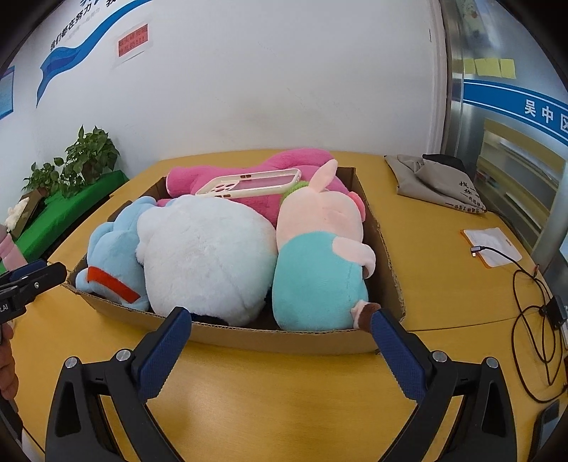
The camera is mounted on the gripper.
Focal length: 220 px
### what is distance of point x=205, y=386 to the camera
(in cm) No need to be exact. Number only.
21

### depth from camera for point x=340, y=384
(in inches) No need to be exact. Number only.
8

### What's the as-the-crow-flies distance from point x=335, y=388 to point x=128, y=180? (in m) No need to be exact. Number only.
1.44

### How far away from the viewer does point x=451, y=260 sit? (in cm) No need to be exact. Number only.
33

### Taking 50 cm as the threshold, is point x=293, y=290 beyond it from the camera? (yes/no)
no

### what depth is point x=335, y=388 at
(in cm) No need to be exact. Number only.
20

